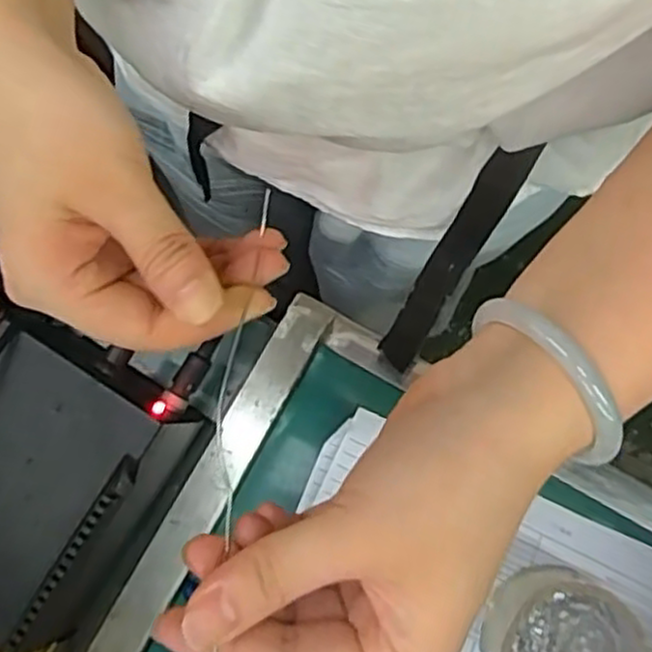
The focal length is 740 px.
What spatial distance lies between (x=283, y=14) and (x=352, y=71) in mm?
30

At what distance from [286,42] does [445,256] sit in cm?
22.3

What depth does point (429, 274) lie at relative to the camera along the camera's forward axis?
44.2 centimetres

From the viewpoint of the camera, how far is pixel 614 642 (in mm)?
452

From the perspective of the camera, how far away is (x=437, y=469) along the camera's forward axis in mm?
225

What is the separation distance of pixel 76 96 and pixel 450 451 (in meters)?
0.167

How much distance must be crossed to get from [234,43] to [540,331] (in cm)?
15.0

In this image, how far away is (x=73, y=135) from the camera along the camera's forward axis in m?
0.241

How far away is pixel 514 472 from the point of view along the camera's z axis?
0.232 metres

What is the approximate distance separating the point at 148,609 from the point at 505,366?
1.117 feet

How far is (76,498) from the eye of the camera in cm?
42.1

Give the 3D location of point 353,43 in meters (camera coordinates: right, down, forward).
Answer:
(0.009, -0.091, 0.225)

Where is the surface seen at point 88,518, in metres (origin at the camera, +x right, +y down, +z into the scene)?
(-0.123, 0.097, 0.422)

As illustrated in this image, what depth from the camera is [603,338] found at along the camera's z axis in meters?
0.240

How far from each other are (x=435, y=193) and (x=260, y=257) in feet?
0.586

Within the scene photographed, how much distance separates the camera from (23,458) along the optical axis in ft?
1.390

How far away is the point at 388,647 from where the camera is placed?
238mm

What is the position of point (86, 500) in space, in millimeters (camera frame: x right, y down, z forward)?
(-125, 88, 422)
